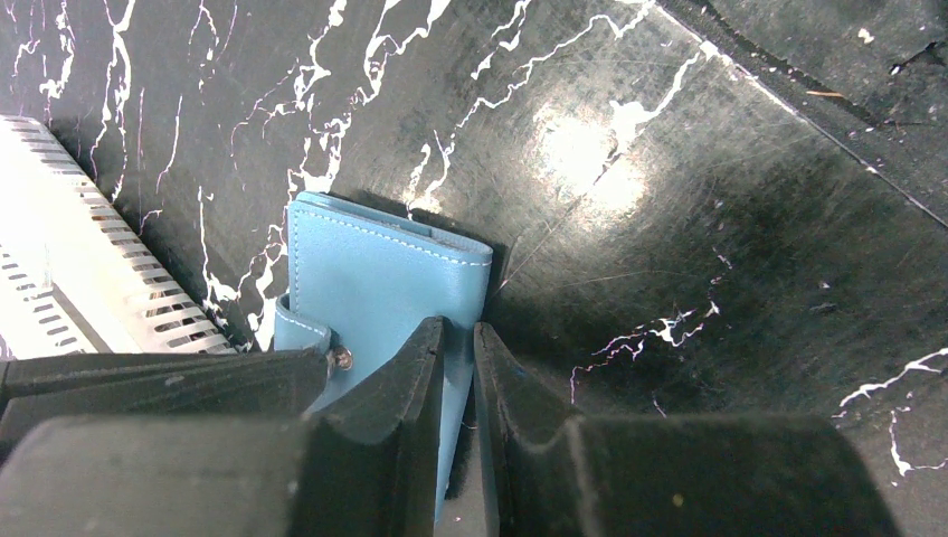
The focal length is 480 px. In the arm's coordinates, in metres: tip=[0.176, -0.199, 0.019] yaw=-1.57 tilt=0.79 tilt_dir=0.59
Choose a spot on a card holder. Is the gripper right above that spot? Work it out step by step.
Card holder: at (386, 271)
Going straight down, the gripper lands at: (457, 330)
Offset right in the image ~ -0.023 m
Offset up in the image ~ 0.017 m
Image right, in the arm's axes = (cos(yaw), sin(yaw)) = (cos(-1.57), sin(-1.57)) = (0.001, -1.000)
Image up, in the arm's axes = (-sin(yaw), cos(yaw)) = (1.000, 0.001)
Move = offset right * image right + offset up * image up = -0.023 * (0.001, -1.000) + 0.017 * (1.000, 0.001) = (0.017, 0.023) m
New position = tip + move = (0.176, -0.199) + (0.017, 0.023) = (0.193, -0.176) m
Distance to move = sqrt(0.017**2 + 0.023**2) = 0.029 m
Lined up (within 0.02 m)? 0.029 >= 0.02, so no
